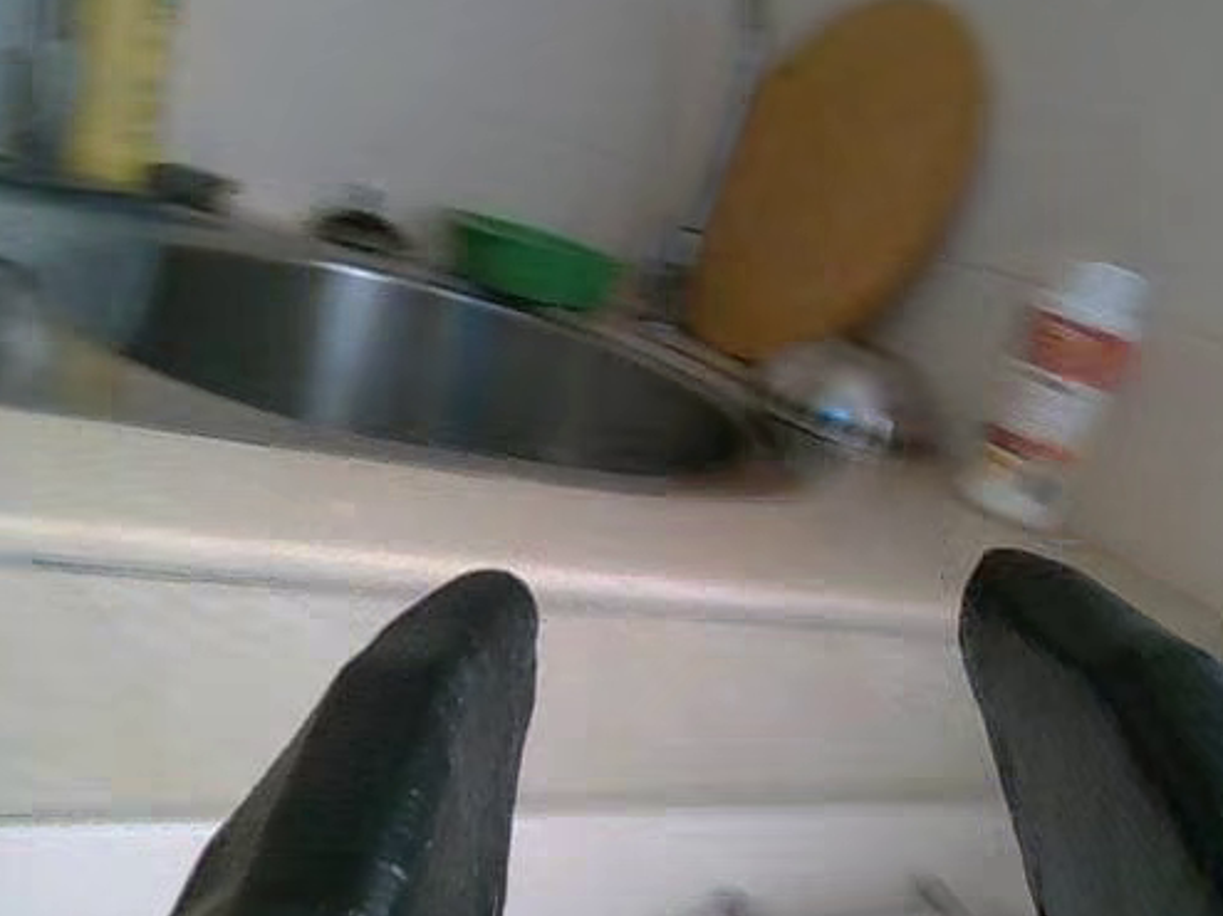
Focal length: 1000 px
Hey, how wide's the white bottle seen at 1075,355, in centimeters?
Answer: 5.1 cm.
Which of the two, the white bottle seen at 1075,355 or the yellow bottle seen at 117,70, is further from the camera?
Answer: The yellow bottle.
Please estimate how far the white bottle seen at 1075,355 lies from the yellow bottle seen at 117,70. Measure in centimeters.
Answer: 58.5 cm.
how long is the thing, the white bottle seen at 1075,355
Measure in centimeters.
Answer: 12.8 cm.
